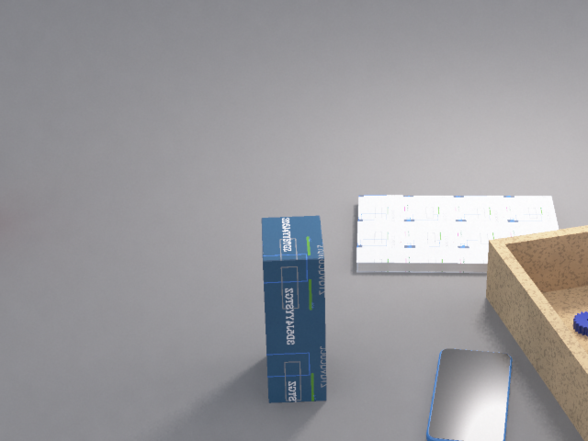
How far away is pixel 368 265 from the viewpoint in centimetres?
163.4

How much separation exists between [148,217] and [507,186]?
0.467 meters

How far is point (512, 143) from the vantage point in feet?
6.308

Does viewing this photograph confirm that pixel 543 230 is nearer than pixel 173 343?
No

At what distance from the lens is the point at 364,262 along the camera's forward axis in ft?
5.350

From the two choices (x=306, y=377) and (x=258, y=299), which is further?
(x=258, y=299)

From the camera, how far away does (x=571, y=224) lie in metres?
1.723

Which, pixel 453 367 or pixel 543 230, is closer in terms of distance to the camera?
pixel 453 367

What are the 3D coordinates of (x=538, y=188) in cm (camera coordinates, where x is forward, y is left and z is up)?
(180.7, -31.7, 4.1)

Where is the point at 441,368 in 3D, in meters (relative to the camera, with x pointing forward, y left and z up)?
(1.451, -0.153, -0.154)

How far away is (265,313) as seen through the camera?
1.366m

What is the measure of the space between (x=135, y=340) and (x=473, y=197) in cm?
49.3

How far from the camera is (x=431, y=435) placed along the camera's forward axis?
4.446 ft

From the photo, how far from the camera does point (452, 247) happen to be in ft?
5.430

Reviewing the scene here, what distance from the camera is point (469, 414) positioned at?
1382 mm

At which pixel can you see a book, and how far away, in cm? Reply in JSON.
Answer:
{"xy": [443, 230], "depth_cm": 169.2}

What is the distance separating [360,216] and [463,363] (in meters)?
0.324

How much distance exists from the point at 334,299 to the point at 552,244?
252 millimetres
